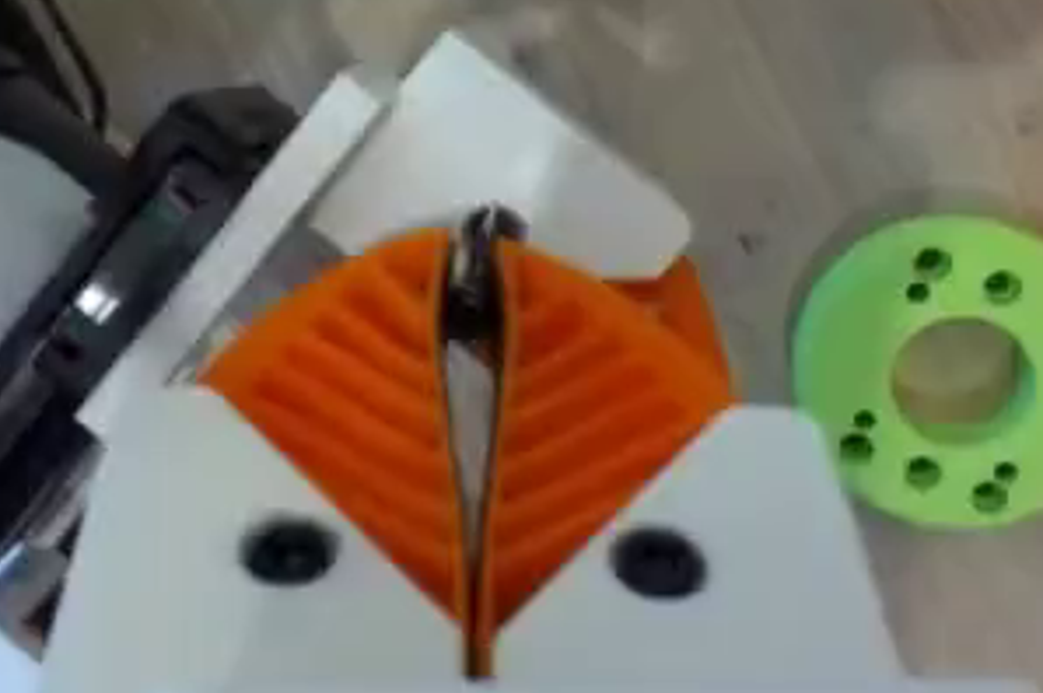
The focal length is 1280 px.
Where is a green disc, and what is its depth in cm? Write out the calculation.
Location: (974, 474)
Edges: (962, 218), (962, 526)
Size in pixels = 526 - 218 = 308 px
Physical size ≈ 8.9 cm
Distance from the camera = focal length · physical size / size in pixels = 1280 · 8.9 / 308 = 37.0 cm
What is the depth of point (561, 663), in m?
0.12
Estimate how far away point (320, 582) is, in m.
0.13
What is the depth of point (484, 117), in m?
0.21
